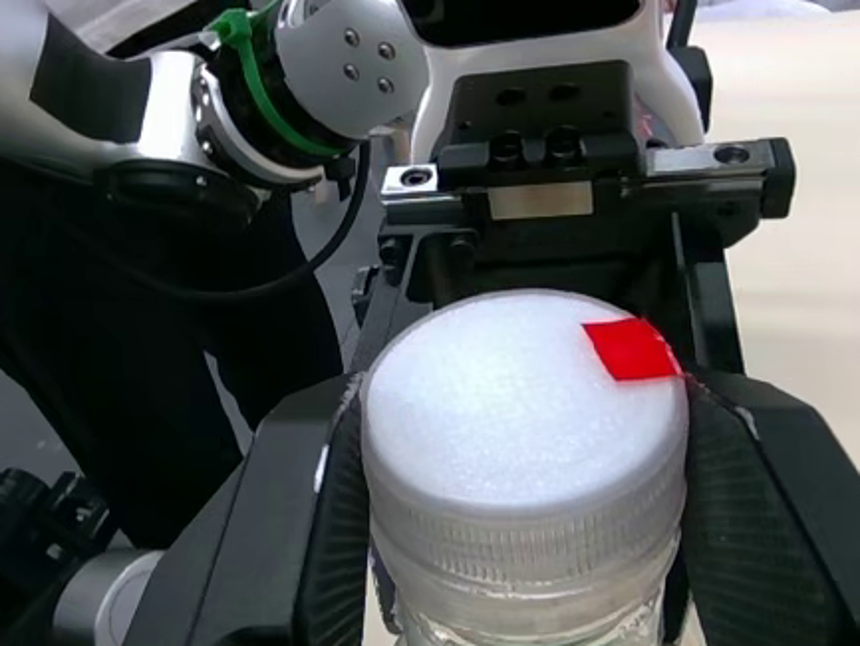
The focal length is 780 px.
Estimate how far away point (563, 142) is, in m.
0.14
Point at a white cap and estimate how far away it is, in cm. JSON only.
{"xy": [525, 472], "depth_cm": 7.8}
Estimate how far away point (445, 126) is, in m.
0.15
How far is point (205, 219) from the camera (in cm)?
32.2
